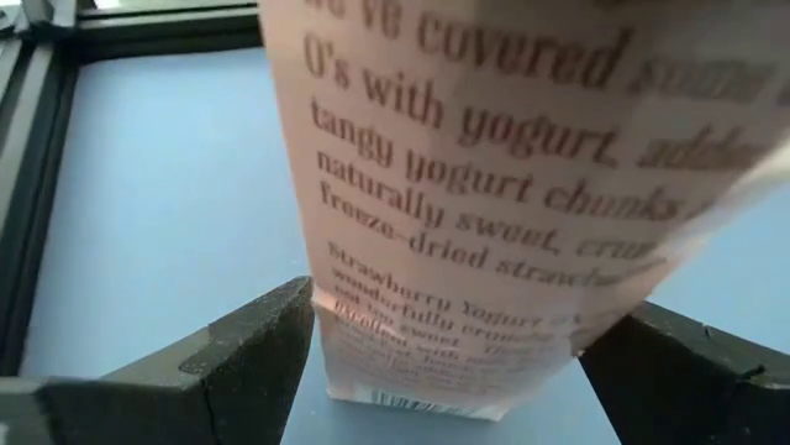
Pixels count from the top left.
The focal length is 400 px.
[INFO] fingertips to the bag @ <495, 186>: 6.8 centimeters
